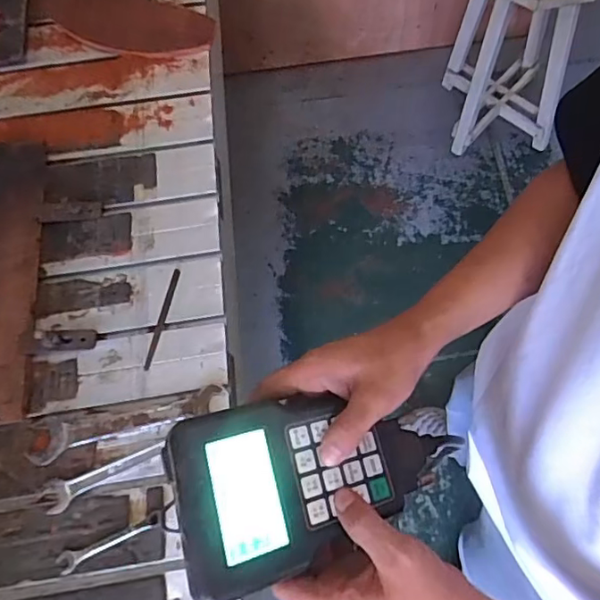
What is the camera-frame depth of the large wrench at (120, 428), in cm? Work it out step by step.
Edge pixels: (25, 453), (227, 401)
True size across the view ≈ 27.2 cm
Size in pixels = sqrt((227 - 25)^2 + (453 - 401)^2) = 209 px
Focal length ≈ 550 px
Distance = focal length * true size / size in pixels = 550 * 27.2 / 209 = 71.6 cm
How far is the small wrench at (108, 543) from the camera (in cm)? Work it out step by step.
Edge pixels: (58, 565), (164, 514)
True size across the view ≈ 14.3 cm
Size in pixels = sqrt((164 - 58)^2 + (565 - 514)^2) = 118 px
Distance = focal length * true size / size in pixels = 550 * 14.3 / 118 = 66.7 cm
